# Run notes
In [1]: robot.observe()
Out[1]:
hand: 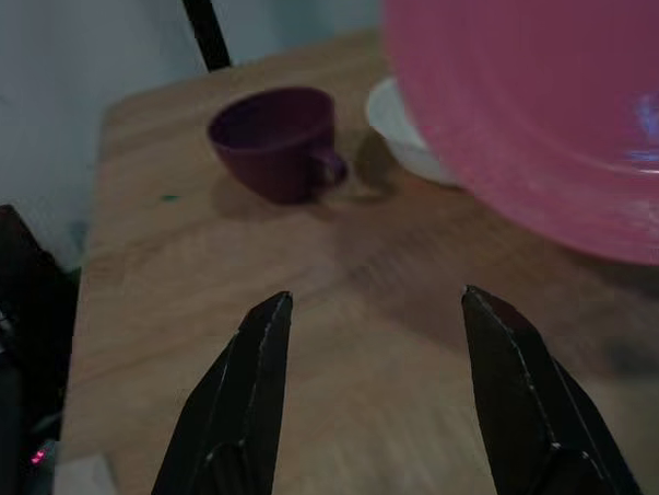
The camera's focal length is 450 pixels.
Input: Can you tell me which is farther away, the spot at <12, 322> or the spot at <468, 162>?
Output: the spot at <12, 322>
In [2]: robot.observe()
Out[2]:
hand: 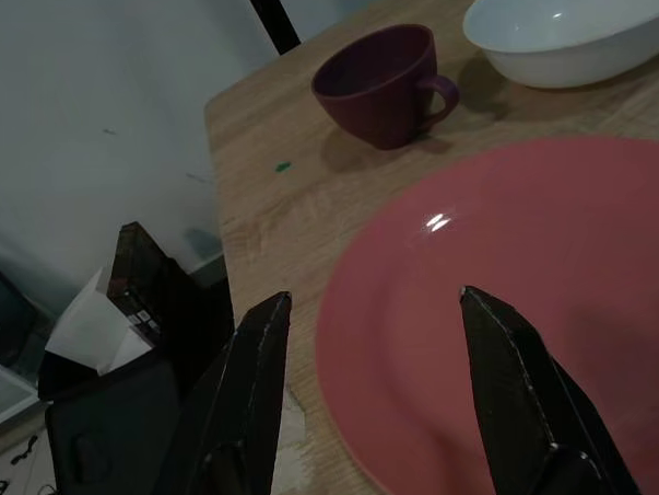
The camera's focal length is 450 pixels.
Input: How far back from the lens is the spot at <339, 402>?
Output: 0.210 m
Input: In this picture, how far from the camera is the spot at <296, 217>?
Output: 0.352 m
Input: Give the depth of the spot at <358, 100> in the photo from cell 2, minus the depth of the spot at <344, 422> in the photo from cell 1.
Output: 0.088 m
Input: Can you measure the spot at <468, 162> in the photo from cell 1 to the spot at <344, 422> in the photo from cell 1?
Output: 0.135 m
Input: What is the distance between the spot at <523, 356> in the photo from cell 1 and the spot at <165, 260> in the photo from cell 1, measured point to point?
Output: 0.297 m
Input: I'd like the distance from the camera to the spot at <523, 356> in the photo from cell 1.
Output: 0.078 m
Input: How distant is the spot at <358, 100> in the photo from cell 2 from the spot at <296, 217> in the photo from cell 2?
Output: 0.102 m
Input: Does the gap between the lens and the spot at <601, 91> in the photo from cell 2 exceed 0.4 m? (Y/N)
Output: N
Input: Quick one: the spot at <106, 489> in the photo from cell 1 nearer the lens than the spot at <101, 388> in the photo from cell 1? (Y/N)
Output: Y
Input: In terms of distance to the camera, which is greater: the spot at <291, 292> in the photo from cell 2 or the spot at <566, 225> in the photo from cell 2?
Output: the spot at <291, 292> in the photo from cell 2
